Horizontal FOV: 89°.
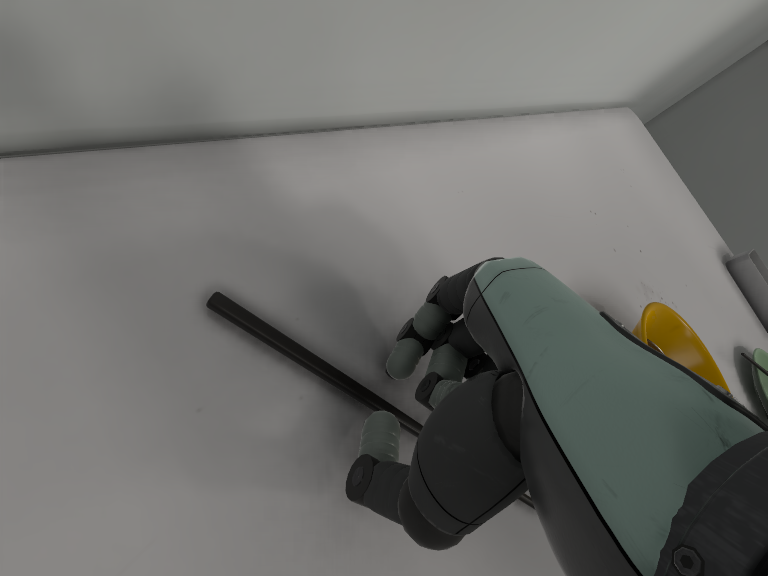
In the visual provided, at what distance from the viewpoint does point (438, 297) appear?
0.178m

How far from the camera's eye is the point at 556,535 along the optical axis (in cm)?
7.4

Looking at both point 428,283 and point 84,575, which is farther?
point 428,283

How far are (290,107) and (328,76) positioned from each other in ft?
0.090

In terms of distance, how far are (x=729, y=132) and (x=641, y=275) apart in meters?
1.335

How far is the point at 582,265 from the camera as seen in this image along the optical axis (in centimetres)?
38.5

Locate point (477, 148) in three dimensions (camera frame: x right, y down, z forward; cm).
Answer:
(8.6, -12.8, 36.0)

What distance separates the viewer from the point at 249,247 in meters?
0.186

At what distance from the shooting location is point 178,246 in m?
0.167

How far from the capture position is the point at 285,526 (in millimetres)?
146

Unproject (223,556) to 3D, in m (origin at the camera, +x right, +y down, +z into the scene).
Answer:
(-0.054, 0.091, 0.132)

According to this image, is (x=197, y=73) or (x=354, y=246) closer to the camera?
(x=197, y=73)

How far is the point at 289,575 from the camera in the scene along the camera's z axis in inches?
5.54

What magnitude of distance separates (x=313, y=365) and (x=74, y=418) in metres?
0.083

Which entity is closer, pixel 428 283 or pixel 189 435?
pixel 189 435

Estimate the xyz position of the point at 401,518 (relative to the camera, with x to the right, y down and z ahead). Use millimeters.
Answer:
(5, 68, 116)

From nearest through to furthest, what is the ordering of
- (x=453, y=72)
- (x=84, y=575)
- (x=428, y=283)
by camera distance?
(x=84, y=575)
(x=428, y=283)
(x=453, y=72)

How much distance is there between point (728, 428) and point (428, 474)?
0.065 meters

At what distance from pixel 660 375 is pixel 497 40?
29.0 centimetres

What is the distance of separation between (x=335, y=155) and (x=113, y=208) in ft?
0.423

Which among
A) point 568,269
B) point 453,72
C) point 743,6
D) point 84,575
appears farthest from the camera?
point 743,6

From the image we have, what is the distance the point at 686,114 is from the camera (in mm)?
1391

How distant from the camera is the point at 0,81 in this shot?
0.128 m
